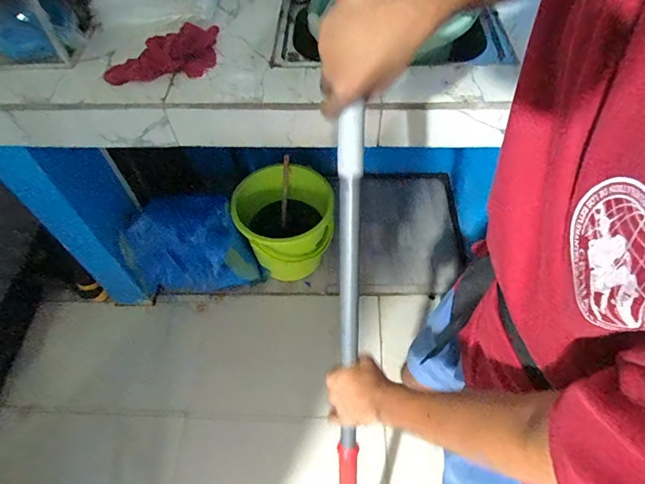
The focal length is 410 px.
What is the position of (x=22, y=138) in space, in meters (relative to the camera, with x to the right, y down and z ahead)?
(-0.606, -0.209, 0.822)

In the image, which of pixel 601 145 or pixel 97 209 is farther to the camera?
pixel 97 209

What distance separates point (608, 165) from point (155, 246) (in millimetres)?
1114

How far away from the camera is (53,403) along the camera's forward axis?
1261 mm

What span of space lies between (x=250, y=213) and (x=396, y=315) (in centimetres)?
60.4

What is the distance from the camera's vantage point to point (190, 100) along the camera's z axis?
751mm

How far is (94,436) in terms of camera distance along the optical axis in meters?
1.091

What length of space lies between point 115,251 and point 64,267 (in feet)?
0.880

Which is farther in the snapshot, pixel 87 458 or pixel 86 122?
pixel 87 458

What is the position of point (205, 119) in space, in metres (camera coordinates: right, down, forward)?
(-0.213, -0.224, 0.744)

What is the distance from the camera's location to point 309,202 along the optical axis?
1.459 m

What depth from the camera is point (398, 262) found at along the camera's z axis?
57.91 inches

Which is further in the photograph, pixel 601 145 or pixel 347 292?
pixel 347 292

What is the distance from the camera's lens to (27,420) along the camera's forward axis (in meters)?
1.219

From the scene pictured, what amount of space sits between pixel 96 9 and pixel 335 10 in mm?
696

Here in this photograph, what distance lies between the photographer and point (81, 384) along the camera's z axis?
1.303m

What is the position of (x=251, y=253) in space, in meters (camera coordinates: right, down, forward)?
(-0.231, 0.039, 1.333)

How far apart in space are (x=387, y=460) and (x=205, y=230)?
32.36 inches

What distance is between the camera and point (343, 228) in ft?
1.553

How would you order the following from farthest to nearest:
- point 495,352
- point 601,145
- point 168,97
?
point 168,97 > point 495,352 > point 601,145

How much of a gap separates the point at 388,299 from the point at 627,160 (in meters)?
1.235

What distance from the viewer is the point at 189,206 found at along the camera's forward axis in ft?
3.938

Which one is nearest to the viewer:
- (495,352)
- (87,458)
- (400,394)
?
(495,352)
